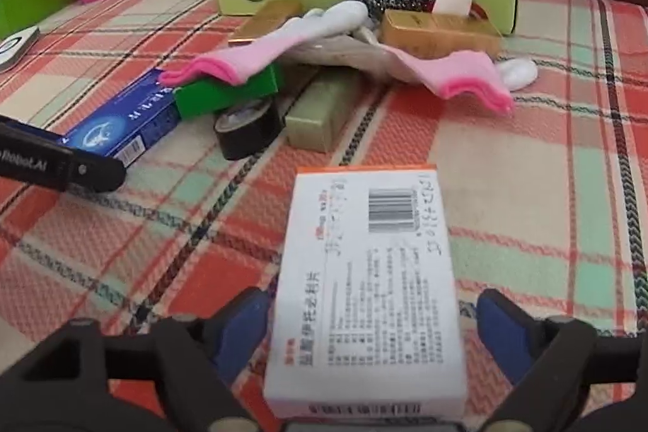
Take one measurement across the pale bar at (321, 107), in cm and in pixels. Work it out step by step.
Real size ≈ 3.1 cm
Edge pixels: (299, 94), (347, 122)
Apparent size = √((347 - 299)² + (122 - 94)²) = 56 px
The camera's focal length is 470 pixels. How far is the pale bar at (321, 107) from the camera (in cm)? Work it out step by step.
Depth = focal length × real size / apparent size = 470 × 3.1 / 56 = 26.0 cm
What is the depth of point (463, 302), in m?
0.182
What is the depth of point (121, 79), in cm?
35.1
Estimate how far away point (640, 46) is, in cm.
33.3
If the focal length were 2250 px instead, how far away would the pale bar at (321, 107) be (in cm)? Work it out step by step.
Depth = focal length × real size / apparent size = 2250 × 3.1 / 56 = 124.6 cm
